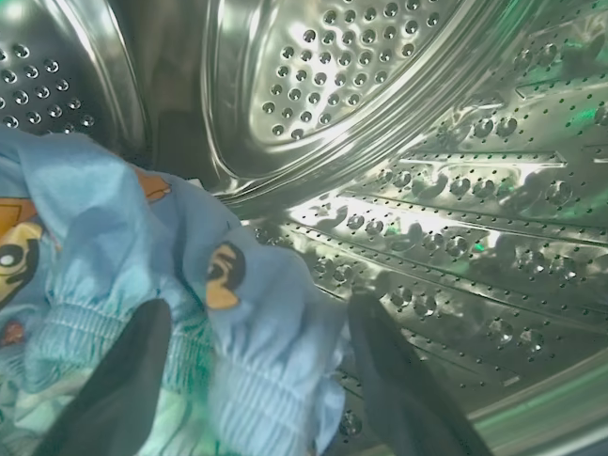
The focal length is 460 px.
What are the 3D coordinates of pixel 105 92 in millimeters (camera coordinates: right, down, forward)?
(-120, -82, 277)

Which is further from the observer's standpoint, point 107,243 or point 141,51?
point 141,51

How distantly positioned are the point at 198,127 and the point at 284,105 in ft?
0.195

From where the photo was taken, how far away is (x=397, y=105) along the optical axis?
1.069 feet

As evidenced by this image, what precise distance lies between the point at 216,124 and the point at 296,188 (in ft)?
0.252

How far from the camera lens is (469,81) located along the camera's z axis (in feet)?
1.028

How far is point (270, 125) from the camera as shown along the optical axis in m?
0.322

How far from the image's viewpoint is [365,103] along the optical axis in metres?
0.325

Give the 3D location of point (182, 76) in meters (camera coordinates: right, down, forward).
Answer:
(-0.074, -0.092, 0.282)

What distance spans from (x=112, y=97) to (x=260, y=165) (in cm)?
11.0

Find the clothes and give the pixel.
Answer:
[95, 274]

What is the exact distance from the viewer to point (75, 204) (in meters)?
0.140

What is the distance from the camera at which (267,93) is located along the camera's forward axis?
0.308 meters

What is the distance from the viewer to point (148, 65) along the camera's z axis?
0.273 metres

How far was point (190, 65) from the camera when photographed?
0.279 metres

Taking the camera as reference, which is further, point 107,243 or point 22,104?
point 22,104
